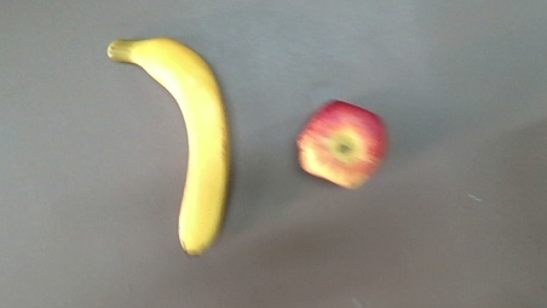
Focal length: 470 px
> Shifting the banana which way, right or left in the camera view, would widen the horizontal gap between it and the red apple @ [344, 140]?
Left
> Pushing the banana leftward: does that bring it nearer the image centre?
No
